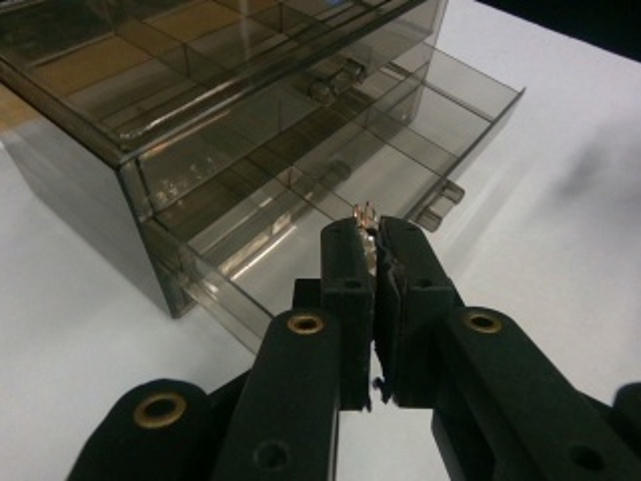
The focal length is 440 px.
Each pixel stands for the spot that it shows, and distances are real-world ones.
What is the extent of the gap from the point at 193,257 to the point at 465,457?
132mm

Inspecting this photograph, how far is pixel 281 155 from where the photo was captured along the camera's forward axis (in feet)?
0.722

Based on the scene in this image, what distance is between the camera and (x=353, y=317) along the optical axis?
0.077m

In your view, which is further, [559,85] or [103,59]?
[559,85]

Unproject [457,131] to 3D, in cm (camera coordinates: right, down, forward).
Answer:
(10.0, -7.9, 31.4)

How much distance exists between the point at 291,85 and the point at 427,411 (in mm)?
164

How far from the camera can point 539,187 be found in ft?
1.011

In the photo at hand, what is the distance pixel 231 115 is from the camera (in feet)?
0.573

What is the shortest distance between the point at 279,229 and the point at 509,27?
375mm

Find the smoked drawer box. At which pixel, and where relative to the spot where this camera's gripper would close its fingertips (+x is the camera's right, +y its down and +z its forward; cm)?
[203,121], offset (-5.5, -5.2, 5.1)

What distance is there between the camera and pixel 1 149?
288 millimetres

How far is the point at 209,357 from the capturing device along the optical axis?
0.699 feet

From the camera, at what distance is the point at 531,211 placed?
29.3 centimetres

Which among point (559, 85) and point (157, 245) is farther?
point (559, 85)

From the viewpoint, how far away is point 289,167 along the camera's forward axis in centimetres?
23.2

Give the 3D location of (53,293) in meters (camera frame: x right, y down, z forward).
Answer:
(-0.139, 0.028, 0.227)

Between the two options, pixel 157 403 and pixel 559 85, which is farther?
pixel 559 85

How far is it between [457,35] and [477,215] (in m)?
0.252
